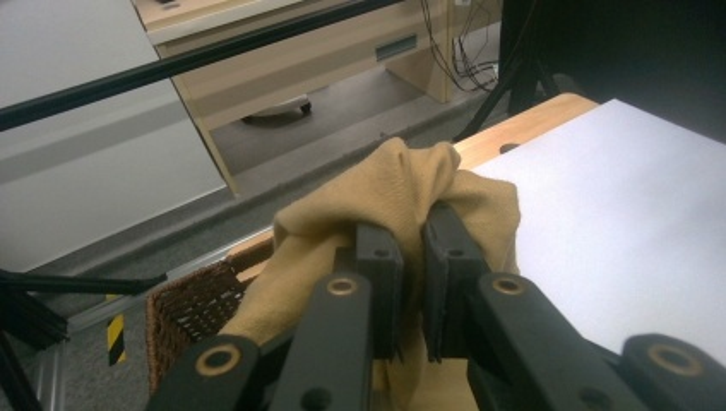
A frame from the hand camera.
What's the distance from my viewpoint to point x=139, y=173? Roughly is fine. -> Maybe 1.4 metres.
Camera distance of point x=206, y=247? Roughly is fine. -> That's 1.5 metres.
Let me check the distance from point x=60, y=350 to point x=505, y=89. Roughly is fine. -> roughly 2.0 metres
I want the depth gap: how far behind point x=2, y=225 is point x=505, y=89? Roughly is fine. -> 0.4 metres more distance.
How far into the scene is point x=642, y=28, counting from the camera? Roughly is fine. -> It's 1.3 metres away.
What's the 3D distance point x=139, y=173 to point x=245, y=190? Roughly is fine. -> Close to 0.4 metres.
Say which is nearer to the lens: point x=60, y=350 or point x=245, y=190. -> Point x=60, y=350, by the look of it.
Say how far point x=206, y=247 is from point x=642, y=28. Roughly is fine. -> Best guess: 1.8 metres.
